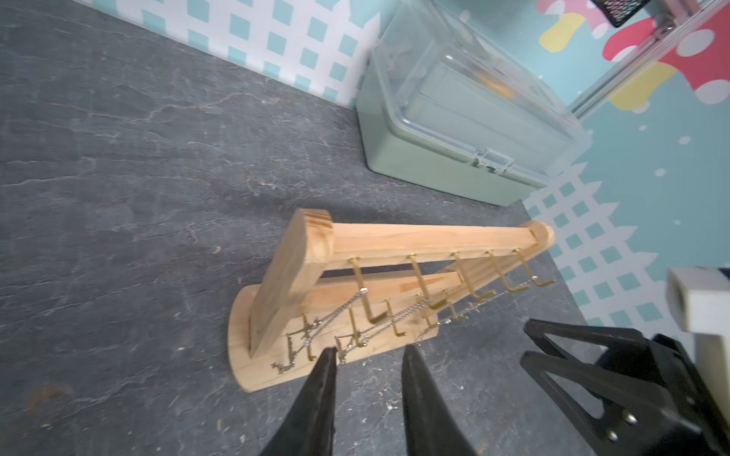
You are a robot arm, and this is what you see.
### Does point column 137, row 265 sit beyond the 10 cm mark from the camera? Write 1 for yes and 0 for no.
1

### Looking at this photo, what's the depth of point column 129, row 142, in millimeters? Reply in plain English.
Looking through the camera, point column 129, row 142 is about 285 mm away.

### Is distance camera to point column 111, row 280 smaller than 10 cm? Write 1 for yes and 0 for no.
0

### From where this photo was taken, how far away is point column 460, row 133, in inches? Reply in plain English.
Point column 460, row 133 lies at roughly 16.8 in from the camera.

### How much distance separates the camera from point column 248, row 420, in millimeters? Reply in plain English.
The z-distance from the camera to point column 248, row 420 is 214 mm.

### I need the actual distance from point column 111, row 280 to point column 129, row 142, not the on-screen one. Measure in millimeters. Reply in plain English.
Straight-line distance, point column 111, row 280 to point column 129, row 142: 154 mm.

